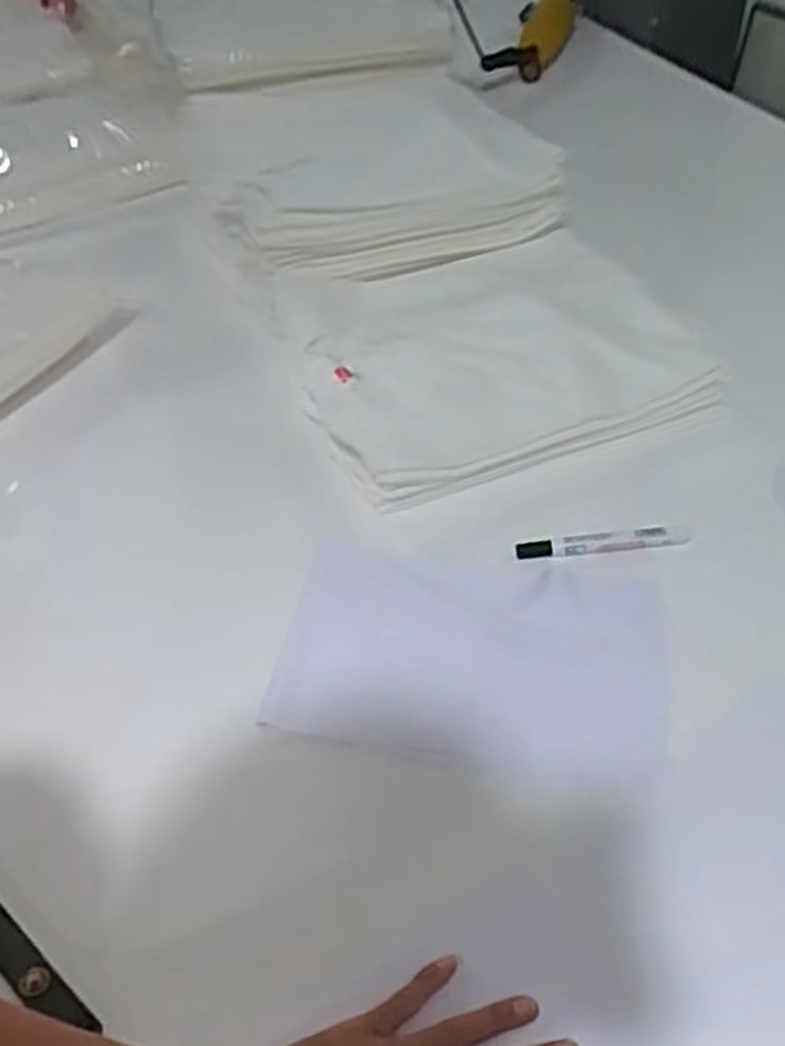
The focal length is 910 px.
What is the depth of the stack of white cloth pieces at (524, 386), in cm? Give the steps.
Edge pixels: (306, 408), (662, 306)
Actual size ≈ 35.4 cm
Apparent size = √((662 − 306)² + (408 − 306)²) = 370 px
Depth = focal length × actual size ÷ apparent size = 910 × 35.4 ÷ 370 = 87.1 cm
